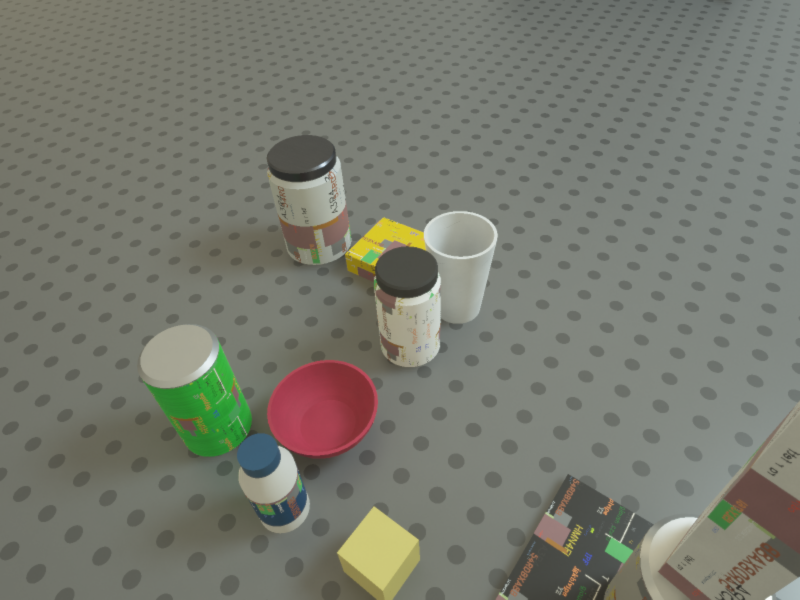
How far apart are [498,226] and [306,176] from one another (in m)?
0.269

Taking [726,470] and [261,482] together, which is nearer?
[261,482]

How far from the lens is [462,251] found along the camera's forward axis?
61.4 cm

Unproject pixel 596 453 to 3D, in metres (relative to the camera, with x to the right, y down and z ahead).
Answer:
(0.180, 0.140, 0.507)

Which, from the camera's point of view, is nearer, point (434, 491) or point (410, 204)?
point (434, 491)

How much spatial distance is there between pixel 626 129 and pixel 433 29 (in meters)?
0.522

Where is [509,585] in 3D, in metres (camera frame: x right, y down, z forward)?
(0.084, 0.219, 0.426)

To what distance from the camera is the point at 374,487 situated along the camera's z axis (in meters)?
0.495

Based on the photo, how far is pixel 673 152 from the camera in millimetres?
830

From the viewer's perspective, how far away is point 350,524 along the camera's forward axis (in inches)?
18.64

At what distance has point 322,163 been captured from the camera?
60.3cm

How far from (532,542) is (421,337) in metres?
0.205

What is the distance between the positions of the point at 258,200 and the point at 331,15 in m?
0.695

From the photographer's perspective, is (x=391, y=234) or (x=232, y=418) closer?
(x=232, y=418)

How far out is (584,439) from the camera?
51.7 cm

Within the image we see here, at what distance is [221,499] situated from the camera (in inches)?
19.45

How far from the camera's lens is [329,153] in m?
0.616
